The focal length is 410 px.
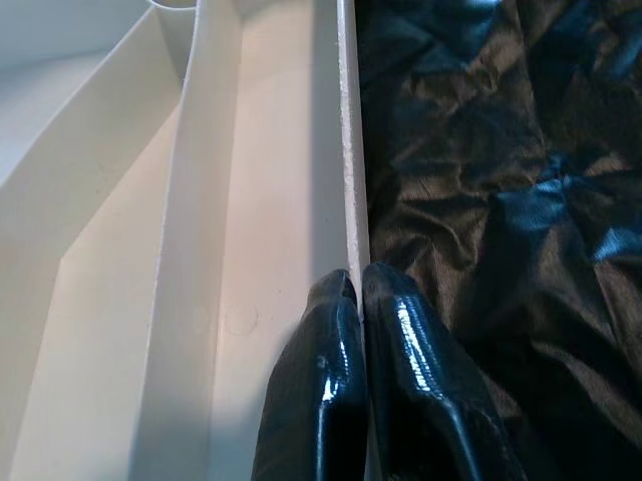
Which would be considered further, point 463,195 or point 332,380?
point 463,195

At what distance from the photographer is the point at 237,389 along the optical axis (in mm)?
131

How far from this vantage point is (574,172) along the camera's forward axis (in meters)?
0.141

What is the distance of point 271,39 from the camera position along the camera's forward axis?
199mm

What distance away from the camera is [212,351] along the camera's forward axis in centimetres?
13.6

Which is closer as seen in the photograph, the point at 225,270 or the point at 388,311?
the point at 388,311

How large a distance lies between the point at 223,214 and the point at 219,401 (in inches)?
2.68

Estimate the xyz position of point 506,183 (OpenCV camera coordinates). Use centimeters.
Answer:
(6.6, -2.0, 14.6)

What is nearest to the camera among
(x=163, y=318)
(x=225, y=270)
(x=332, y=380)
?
(x=332, y=380)

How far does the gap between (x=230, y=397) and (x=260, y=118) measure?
11.6 cm

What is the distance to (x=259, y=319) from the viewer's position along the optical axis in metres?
0.140

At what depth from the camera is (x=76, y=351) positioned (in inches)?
5.96

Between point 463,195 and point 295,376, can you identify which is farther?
point 463,195

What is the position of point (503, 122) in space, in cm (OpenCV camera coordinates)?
(7.0, -4.6, 15.8)

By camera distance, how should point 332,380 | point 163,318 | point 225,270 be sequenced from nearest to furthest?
1. point 332,380
2. point 163,318
3. point 225,270

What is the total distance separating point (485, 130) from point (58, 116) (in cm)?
17.4

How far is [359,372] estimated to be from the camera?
2.56 inches

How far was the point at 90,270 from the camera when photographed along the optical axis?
0.544 ft

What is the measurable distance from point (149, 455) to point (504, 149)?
0.502ft

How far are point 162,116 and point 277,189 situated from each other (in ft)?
0.255

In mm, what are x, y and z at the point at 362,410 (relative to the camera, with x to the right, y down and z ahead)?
(6, 28, 65)

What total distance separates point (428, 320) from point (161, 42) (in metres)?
0.184

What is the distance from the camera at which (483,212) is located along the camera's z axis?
0.457ft
